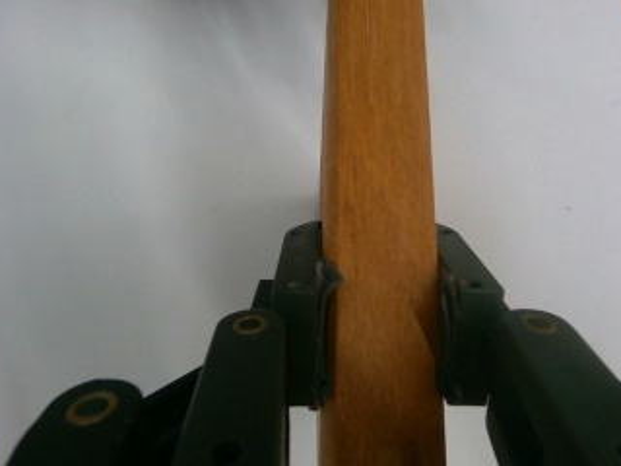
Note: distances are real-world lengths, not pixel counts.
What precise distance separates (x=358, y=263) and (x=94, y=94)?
244 mm

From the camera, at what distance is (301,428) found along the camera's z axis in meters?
0.239

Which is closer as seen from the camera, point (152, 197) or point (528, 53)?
point (152, 197)

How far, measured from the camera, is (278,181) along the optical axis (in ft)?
0.877

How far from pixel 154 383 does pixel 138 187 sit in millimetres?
112

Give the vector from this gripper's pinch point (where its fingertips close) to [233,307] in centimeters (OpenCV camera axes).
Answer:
(-5.9, 3.7, 13.7)

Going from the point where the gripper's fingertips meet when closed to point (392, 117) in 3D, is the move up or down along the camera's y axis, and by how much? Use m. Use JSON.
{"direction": "up", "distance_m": 0.031}

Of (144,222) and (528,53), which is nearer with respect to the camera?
(144,222)

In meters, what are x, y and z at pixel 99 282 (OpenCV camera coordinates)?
(-0.117, 0.028, 0.242)

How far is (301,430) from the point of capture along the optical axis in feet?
0.783

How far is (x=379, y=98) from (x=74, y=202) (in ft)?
0.717

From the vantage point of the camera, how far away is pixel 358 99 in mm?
90

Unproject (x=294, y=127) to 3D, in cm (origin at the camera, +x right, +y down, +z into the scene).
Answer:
(-1.0, -6.9, 27.6)

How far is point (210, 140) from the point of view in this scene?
26.7 cm

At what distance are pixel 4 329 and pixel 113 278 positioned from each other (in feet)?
0.192

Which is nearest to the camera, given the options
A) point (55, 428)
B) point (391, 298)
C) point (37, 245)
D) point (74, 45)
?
point (55, 428)

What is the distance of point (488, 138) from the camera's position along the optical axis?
0.292m

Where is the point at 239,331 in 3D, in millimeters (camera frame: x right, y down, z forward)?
(-12, 17, 73)

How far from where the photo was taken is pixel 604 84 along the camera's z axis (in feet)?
1.033

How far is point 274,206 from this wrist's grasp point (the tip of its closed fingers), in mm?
158

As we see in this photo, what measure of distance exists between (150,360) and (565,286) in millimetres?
268

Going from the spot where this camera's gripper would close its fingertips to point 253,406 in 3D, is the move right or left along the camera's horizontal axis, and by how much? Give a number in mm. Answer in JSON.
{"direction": "left", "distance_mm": 22}

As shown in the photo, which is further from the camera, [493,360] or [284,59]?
[284,59]

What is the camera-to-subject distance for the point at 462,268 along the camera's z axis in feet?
0.275

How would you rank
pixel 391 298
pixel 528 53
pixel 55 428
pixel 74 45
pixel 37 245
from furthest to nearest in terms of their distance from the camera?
pixel 528 53, pixel 74 45, pixel 37 245, pixel 391 298, pixel 55 428

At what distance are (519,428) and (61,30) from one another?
0.316 meters

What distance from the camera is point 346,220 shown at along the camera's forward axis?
8.6 centimetres
